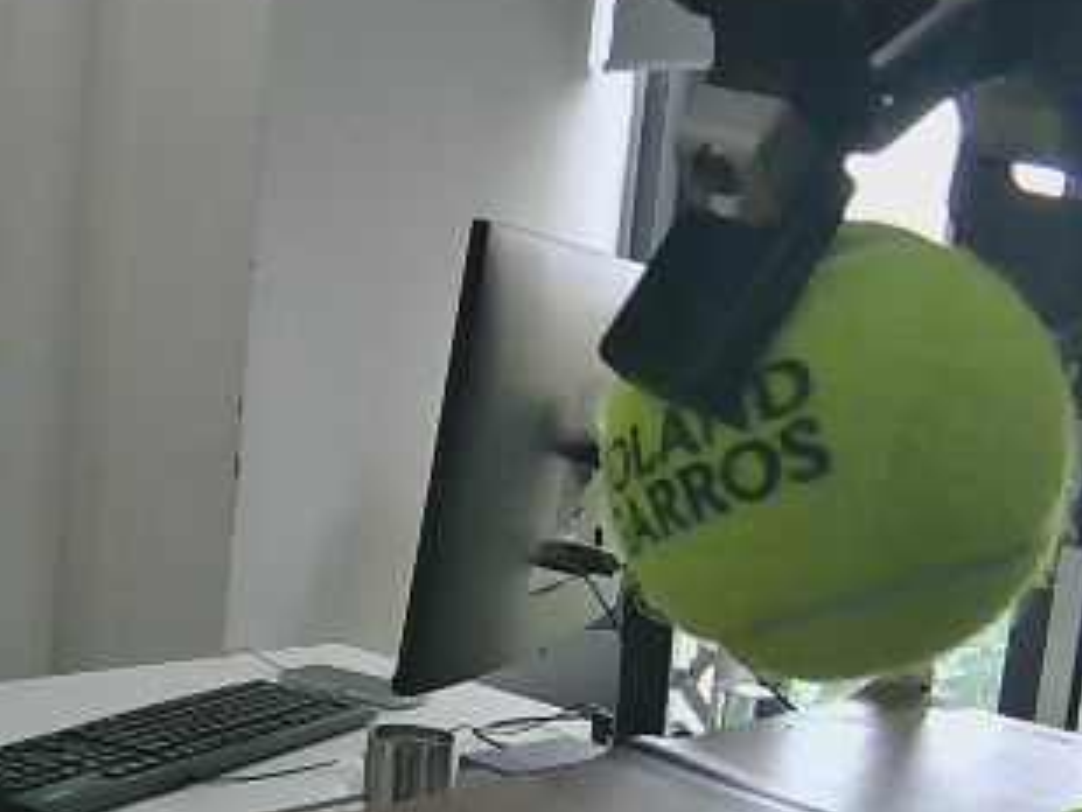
What does the ball at [842, 526] measure across?
Somewhere near 0.067 m.
Quick one: depth of the ball at [842, 526]?
Estimated at 0.225 m.
